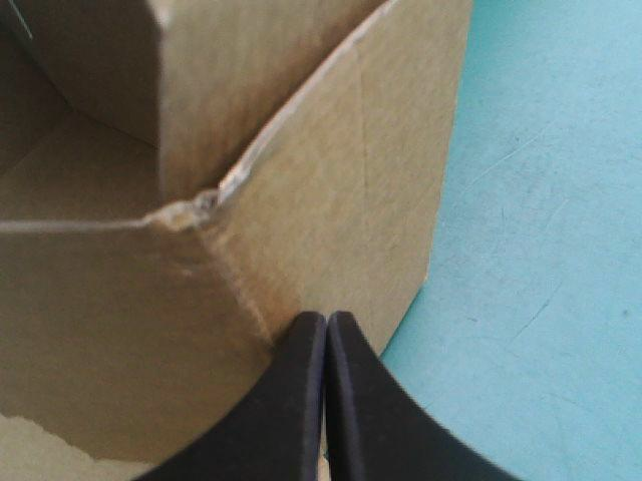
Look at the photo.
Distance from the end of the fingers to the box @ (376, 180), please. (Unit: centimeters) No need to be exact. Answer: 5 centimeters
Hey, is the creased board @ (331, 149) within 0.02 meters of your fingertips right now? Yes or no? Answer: no
